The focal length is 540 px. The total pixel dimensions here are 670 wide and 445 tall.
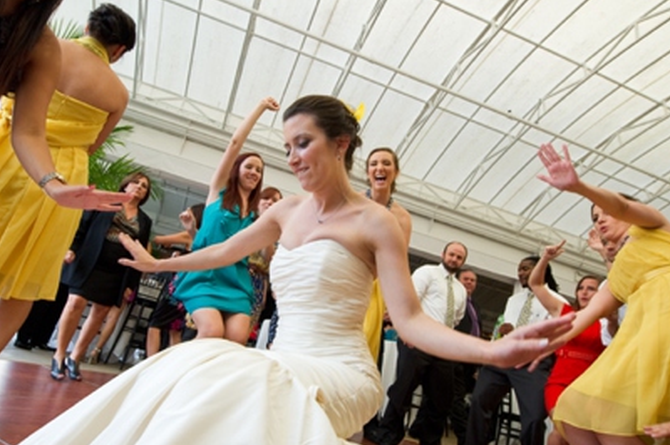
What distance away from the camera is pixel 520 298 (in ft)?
19.5

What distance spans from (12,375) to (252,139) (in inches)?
378

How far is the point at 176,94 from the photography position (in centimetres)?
1274

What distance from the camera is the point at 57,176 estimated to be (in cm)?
139

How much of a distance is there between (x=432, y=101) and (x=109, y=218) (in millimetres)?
9479

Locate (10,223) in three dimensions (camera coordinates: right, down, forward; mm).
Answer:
(-1312, 5, 2087)

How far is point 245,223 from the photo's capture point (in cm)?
313

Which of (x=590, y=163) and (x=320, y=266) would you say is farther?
(x=590, y=163)

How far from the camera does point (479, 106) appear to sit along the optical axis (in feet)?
40.3

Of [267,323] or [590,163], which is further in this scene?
[590,163]

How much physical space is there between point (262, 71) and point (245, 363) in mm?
11848

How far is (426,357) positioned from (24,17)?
3.84 metres

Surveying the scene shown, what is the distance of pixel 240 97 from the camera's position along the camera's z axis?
12.8 meters

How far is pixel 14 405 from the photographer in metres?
2.45

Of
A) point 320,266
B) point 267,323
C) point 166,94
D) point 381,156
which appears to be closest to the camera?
point 320,266

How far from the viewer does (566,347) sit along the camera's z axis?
4.05 metres

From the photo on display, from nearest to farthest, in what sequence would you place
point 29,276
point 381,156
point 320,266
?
point 320,266 < point 29,276 < point 381,156

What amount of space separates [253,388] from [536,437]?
3908mm

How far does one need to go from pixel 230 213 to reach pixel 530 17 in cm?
971

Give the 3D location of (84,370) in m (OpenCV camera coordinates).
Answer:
(-2.38, 1.41, 4.88)

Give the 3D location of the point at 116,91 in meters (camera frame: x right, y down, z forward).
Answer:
(-0.94, -0.56, 2.26)

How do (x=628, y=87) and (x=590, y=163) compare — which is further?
(x=590, y=163)

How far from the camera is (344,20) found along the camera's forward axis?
11.2 m
